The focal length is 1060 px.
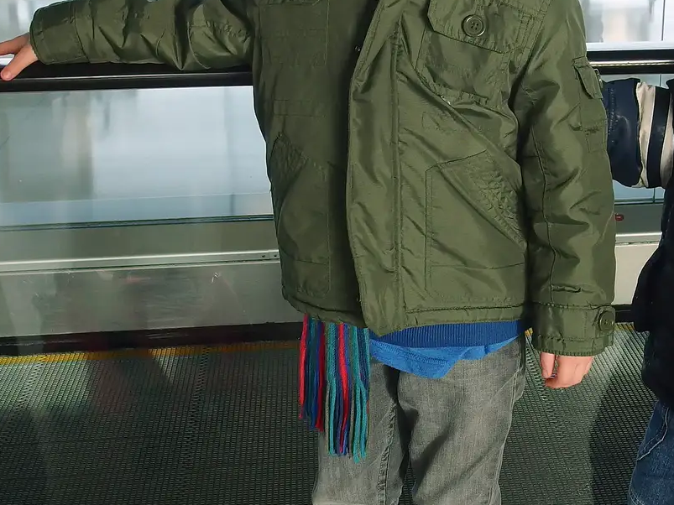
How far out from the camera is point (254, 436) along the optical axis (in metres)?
2.37

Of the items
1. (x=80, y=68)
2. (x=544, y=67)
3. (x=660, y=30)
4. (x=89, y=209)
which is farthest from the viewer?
(x=660, y=30)

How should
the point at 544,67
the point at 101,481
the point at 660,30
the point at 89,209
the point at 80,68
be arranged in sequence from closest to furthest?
the point at 544,67 → the point at 80,68 → the point at 101,481 → the point at 89,209 → the point at 660,30

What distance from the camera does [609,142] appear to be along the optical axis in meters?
1.29

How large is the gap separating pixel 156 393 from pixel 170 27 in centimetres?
129

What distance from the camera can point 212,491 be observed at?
2170mm

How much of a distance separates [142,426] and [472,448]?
3.66 ft

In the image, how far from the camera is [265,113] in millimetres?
1205

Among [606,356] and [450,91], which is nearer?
[450,91]

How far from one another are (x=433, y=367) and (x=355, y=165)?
260 millimetres

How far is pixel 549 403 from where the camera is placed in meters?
2.47

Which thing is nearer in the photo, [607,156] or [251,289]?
[607,156]

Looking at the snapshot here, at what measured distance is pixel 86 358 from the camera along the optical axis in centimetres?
210

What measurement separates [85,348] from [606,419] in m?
1.11

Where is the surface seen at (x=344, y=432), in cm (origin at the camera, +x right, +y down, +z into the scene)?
(1, 21, 126)

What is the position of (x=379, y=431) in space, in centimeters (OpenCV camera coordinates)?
(5, 22, 130)

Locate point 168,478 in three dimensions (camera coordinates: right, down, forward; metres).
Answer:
(-0.32, 0.44, 2.15)

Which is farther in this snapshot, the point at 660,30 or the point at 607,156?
the point at 660,30

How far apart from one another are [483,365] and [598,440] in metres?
1.15

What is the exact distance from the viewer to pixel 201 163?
2.89 m

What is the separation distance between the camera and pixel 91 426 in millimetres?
1980

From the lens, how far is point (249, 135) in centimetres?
275

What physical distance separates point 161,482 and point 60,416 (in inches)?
11.4
